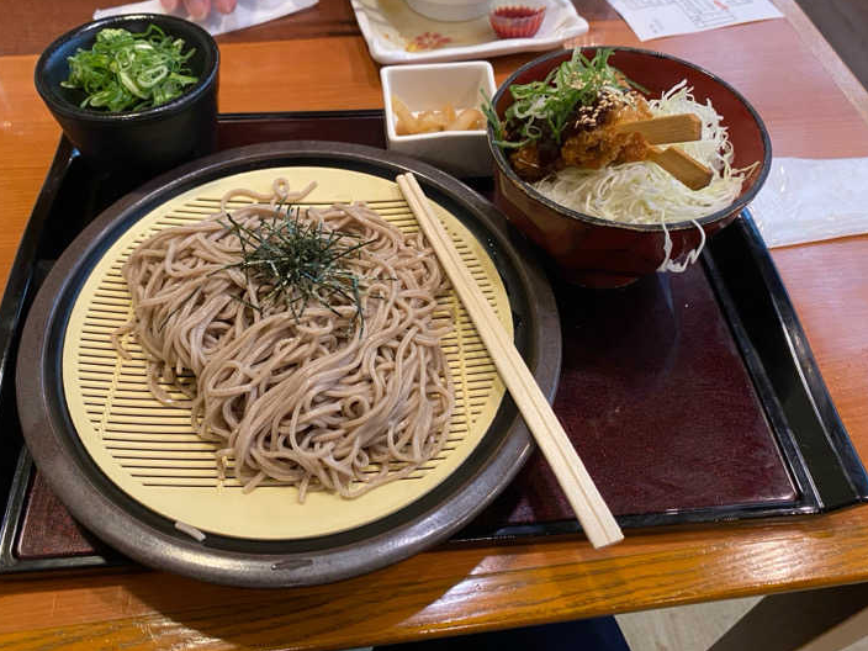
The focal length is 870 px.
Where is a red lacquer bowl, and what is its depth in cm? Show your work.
Position in the image: (620, 239)
Endpoints: (534, 242), (744, 99)
Span in the image = √((744 - 534)² + (242 - 99)²) = 254 px
Real span ≈ 12.0 cm
Depth = focal length · real span / span in the image = 870 · 12.0 / 254 = 41.1 cm
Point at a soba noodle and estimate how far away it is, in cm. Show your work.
Position in the image: (292, 354)
Endpoints: (125, 268), (448, 423)
Span in the image = √((448 - 125)² + (423 - 268)²) = 358 px
Real span ≈ 15.9 cm
Depth = focal length · real span / span in the image = 870 · 15.9 / 358 = 38.6 cm
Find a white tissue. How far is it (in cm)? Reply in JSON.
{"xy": [248, 4], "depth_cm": 62.5}
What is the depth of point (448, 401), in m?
0.381
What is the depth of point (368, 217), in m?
0.437
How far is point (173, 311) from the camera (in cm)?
39.5
